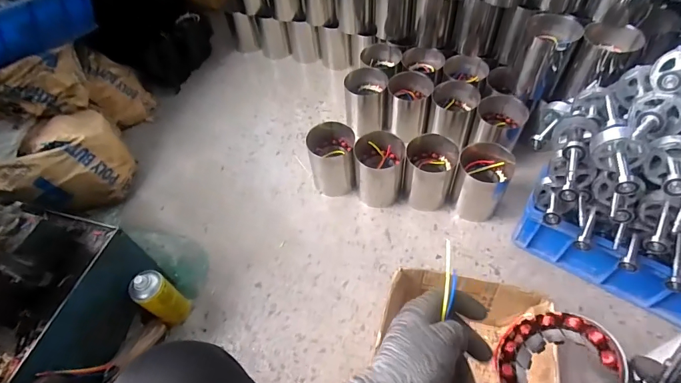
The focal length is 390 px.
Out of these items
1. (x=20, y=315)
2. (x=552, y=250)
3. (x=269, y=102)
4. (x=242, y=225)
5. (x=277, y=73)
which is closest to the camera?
(x=20, y=315)

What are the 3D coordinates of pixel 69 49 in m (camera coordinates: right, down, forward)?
(-0.733, -0.385, 1.051)

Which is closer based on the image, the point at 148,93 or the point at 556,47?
the point at 556,47

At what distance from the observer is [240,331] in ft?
2.740

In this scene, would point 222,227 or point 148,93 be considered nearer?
point 222,227

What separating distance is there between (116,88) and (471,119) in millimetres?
1011

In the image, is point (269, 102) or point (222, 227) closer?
point (222, 227)

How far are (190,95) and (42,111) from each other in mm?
421

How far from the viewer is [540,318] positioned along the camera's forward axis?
427mm

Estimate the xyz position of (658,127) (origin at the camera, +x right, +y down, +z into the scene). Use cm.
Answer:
(49.6, -9.9, 60.5)

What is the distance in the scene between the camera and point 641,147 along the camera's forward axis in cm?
61.2

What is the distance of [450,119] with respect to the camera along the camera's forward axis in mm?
1026

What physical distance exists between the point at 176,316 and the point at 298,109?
694 mm

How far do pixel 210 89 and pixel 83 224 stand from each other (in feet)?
2.288

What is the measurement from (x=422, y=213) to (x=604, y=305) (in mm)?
428

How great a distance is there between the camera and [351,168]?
3.191ft

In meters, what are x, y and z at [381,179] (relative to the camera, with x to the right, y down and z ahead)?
(0.099, -0.030, 0.935)

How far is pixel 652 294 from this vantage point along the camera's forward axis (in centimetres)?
77.3

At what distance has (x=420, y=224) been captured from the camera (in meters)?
0.961

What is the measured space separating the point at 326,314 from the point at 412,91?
25.43 inches

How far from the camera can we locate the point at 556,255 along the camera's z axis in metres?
0.866

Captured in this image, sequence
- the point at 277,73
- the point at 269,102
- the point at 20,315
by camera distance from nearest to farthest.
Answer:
the point at 20,315 < the point at 269,102 < the point at 277,73

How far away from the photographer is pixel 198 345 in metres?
0.373
